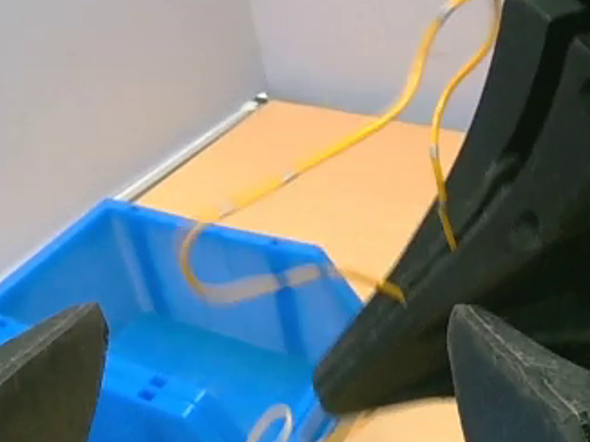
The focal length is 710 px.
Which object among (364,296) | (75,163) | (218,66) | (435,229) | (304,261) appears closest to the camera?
(435,229)

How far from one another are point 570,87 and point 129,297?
51.1 cm

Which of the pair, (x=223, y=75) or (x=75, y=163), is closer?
(x=75, y=163)

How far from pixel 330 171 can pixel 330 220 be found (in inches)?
3.75

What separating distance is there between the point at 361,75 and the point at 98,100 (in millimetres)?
327

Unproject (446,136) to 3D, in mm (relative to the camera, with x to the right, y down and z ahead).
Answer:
(175, -97, 820)

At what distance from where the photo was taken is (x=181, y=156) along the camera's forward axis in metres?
0.868

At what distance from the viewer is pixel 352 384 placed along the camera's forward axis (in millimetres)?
190

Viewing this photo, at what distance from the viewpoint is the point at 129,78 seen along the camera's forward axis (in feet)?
2.603

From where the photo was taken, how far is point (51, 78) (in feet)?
2.321

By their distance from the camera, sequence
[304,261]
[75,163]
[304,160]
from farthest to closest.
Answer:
[304,160]
[75,163]
[304,261]

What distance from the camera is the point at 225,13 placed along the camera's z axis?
2.948ft

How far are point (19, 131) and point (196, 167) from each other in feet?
0.699

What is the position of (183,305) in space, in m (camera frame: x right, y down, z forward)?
(-0.093, 0.070, 0.592)

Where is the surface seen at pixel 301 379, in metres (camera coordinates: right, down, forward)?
(0.005, 0.120, 0.536)

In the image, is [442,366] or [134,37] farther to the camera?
[134,37]

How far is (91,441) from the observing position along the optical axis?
1.509 ft

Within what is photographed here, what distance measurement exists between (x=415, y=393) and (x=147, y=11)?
0.686m

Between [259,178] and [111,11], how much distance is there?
23.6 centimetres

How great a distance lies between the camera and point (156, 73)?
826 mm

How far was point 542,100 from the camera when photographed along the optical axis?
162 millimetres

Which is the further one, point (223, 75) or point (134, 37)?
point (223, 75)

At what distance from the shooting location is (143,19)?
0.789 m
